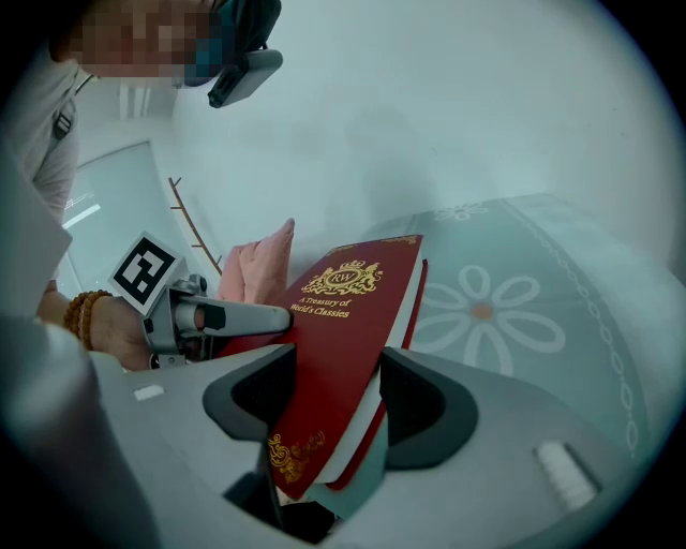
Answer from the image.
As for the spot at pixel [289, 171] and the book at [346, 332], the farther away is the spot at pixel [289, 171].
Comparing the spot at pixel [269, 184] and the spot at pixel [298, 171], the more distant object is the spot at pixel [269, 184].
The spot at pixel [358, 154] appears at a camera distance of 47.7 centimeters.
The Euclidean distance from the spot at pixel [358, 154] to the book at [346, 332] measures 57.3 centimeters.
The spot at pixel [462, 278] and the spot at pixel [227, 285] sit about 98.4 centimeters from each other.
